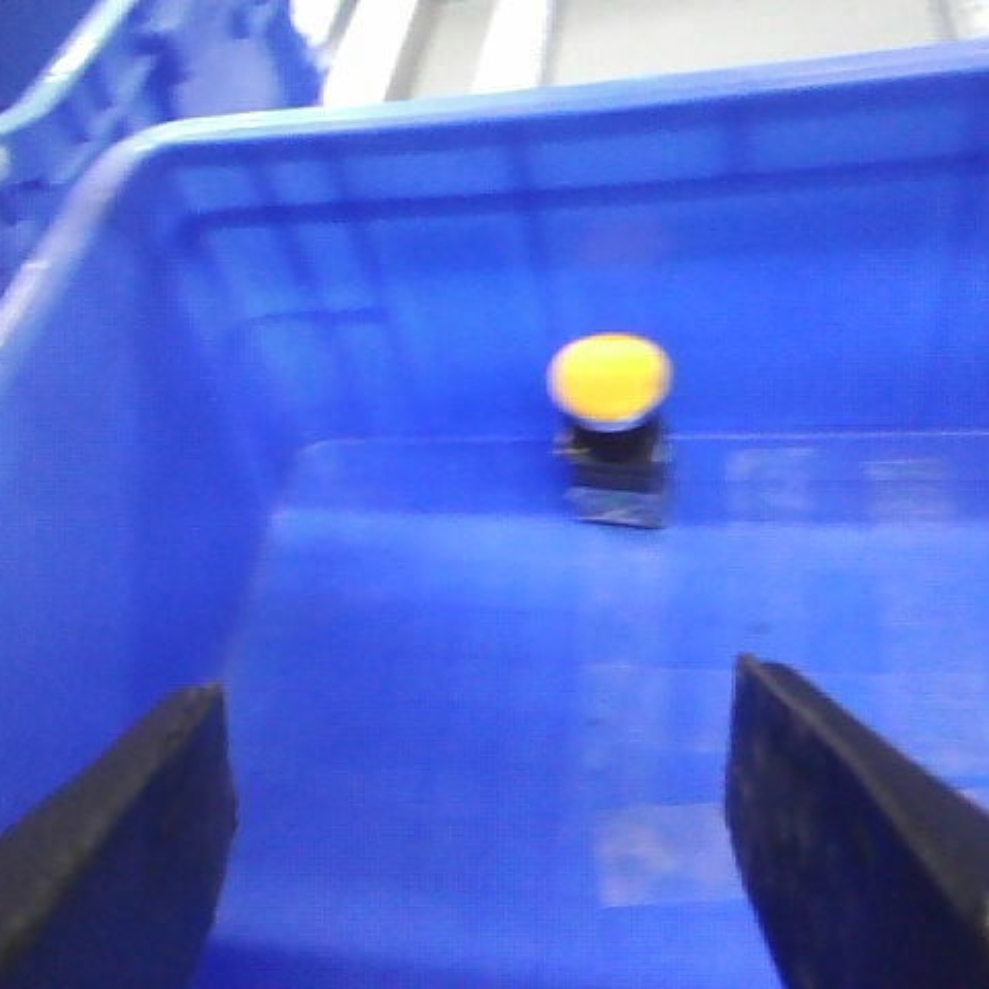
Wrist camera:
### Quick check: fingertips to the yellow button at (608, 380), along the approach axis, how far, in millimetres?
244 mm

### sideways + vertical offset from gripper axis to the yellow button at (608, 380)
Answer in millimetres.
right by 48 mm / down by 23 mm

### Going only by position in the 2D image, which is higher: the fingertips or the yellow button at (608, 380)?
the yellow button at (608, 380)

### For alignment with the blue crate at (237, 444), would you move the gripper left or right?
left

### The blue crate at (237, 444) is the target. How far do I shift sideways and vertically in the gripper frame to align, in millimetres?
left by 96 mm / down by 66 mm

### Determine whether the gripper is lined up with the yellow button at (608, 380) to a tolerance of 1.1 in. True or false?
false

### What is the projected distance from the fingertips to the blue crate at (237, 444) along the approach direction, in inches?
11.7 in

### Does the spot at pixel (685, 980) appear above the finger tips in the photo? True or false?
false

